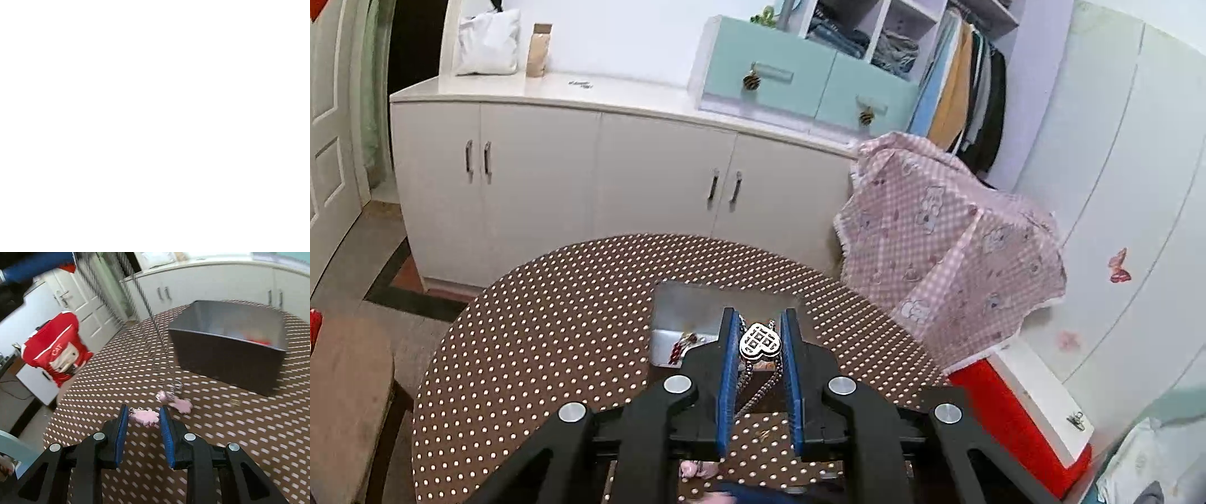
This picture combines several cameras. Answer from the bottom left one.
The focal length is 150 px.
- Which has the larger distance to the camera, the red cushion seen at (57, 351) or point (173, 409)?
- the red cushion seen at (57, 351)
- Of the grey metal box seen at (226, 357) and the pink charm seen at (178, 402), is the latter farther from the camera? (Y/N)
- Y
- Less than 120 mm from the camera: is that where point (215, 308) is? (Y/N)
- N
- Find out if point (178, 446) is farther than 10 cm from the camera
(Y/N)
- N
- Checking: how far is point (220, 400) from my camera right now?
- roughly 15.4 cm
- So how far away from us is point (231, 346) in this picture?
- roughly 12.6 cm
